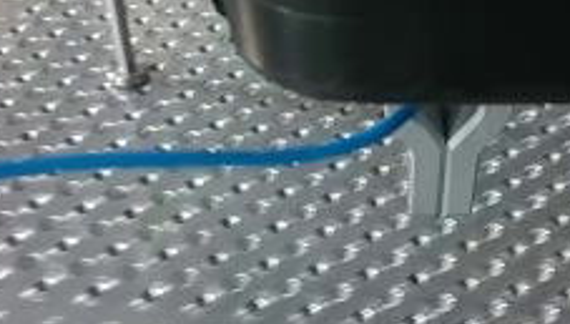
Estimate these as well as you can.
I want to know how far point column 59, row 174 is from the camera. Round it.
=> 35 cm
Camera-to-point column 154, row 146 range? Round it.
=> 36 cm
Check: point column 114, row 13 nearer than 20 cm to camera?
=> nope
Camera-to-point column 480, row 277 range? Round it.
=> 30 cm
How far are point column 59, row 174 and point column 154, row 146 from each other? Round it.
=> 4 cm
Distance of point column 136, row 229 from the lens? Round it.
=> 32 cm
How far is point column 114, row 13 to point column 480, row 277? Round it.
=> 21 cm
